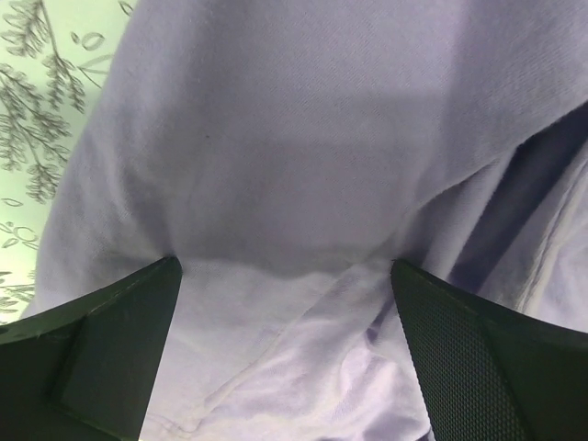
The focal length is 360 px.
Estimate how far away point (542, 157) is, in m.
0.116
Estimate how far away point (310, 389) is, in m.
0.207
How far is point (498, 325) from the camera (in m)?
0.079
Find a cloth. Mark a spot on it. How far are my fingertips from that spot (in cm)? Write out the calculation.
Where the fingertips would meet: pixel (283, 267), depth ≈ 14.9 cm
Cloth: pixel (288, 146), depth ≈ 11.7 cm
Forward = object depth − fingertip depth = 11.7 − 14.9 = -3.2 cm
Right of the fingertips ≈ 0.2 cm
Down from the fingertips ≈ -4.3 cm
Straight-line distance = √(forward² + right² + down²) = √((-3.2)² + 0.2² + (-4.3)²) = 5.4 cm
